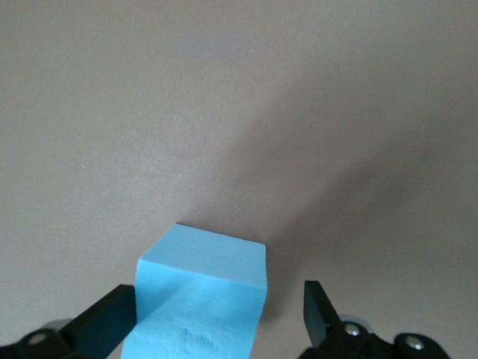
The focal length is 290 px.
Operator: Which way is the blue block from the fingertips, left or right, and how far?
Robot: 8 mm to the left
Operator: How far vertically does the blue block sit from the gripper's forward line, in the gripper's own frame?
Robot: 15 mm up
